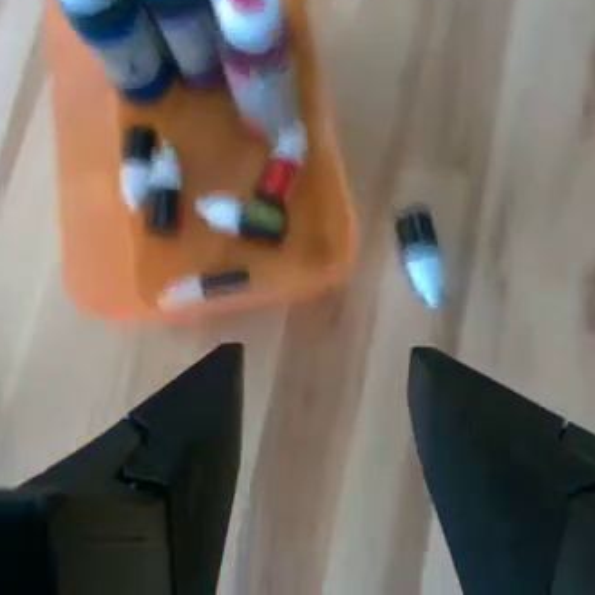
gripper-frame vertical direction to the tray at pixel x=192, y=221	down
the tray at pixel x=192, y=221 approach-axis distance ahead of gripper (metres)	0.218
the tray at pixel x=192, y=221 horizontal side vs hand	left
